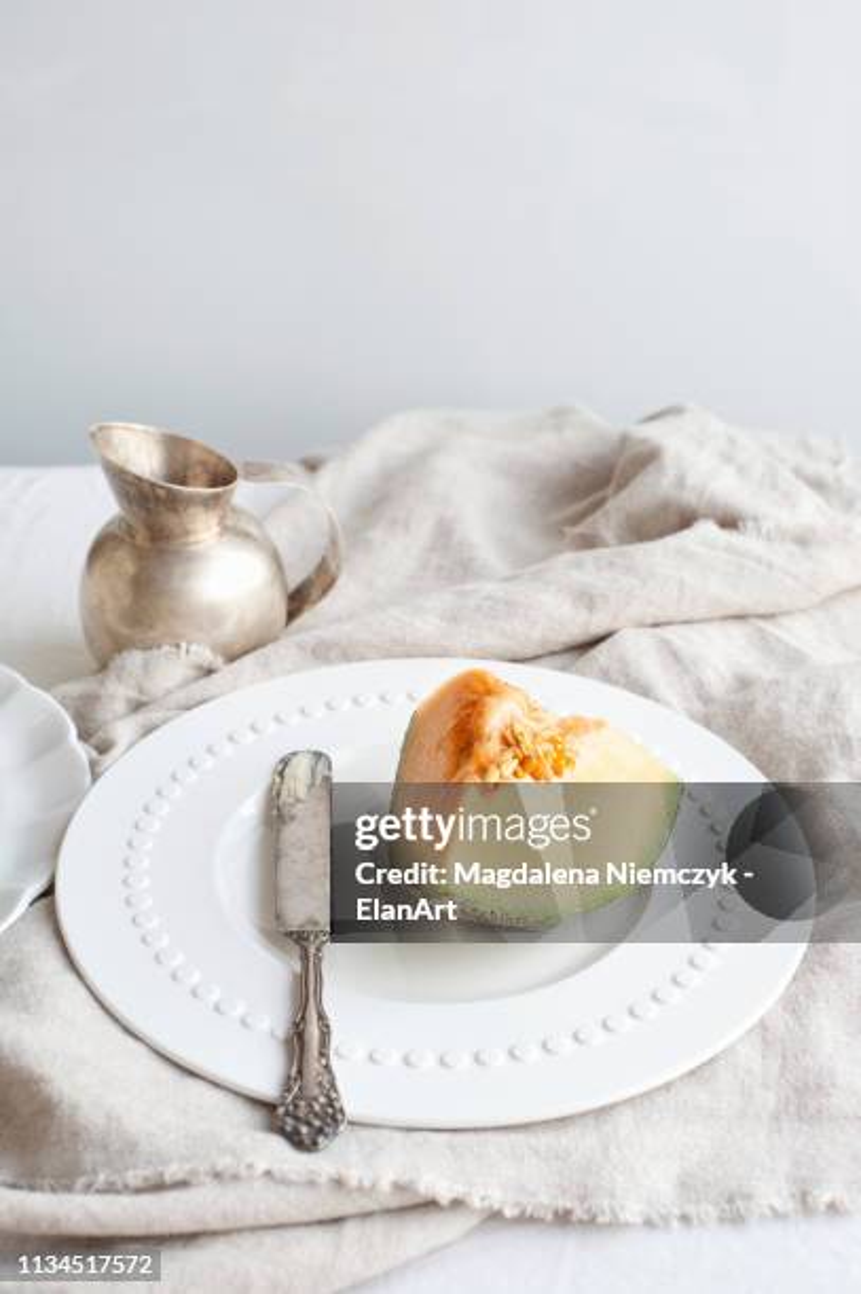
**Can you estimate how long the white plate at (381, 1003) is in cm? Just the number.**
25.1

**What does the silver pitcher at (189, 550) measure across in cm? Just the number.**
11.6

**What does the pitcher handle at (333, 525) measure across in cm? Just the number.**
4.1

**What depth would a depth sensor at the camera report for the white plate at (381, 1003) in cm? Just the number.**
83.9

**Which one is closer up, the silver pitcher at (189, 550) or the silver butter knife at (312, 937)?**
silver butter knife

